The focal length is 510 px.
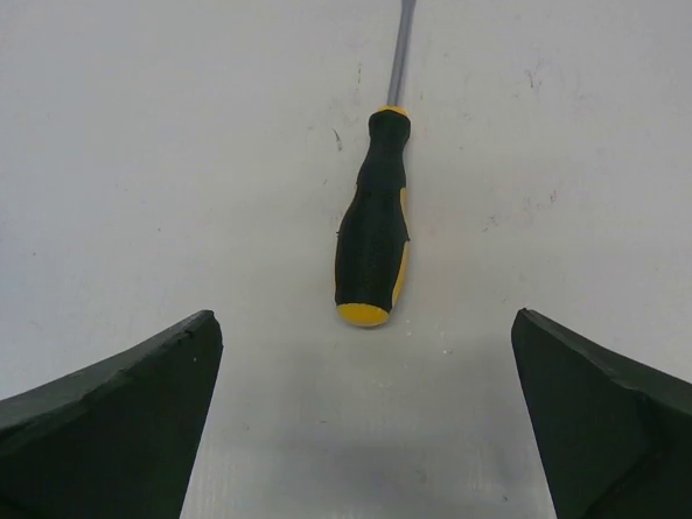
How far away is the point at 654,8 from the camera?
9.90 inches

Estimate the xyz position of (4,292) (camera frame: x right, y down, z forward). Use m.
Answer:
(-0.165, 0.016, 0.253)

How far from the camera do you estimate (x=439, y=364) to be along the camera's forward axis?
7.96 inches

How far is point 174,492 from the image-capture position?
11.8cm

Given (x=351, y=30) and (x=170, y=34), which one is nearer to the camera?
(x=351, y=30)

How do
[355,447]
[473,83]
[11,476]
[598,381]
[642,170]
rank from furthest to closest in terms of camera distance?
[473,83]
[642,170]
[355,447]
[598,381]
[11,476]

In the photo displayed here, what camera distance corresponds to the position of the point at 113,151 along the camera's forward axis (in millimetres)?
275

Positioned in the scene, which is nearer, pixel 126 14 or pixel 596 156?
pixel 596 156

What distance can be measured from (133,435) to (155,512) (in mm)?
22

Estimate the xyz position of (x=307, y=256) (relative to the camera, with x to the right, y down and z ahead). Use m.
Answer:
(-0.017, -0.002, 0.231)

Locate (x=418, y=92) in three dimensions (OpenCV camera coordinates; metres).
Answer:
(0.037, -0.085, 0.255)

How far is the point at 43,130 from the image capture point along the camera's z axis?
288mm

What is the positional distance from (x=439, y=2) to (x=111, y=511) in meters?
0.279

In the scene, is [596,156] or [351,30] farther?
[351,30]

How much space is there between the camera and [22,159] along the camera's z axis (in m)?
0.283

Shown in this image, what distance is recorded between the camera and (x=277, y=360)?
21.5 centimetres

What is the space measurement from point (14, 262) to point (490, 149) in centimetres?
24.0

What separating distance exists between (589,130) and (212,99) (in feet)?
0.634

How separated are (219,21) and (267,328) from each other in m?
0.189

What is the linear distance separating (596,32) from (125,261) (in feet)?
0.862

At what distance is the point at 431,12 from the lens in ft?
0.899

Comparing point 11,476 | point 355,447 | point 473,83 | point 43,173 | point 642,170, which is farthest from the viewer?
point 43,173

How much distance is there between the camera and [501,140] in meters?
0.236
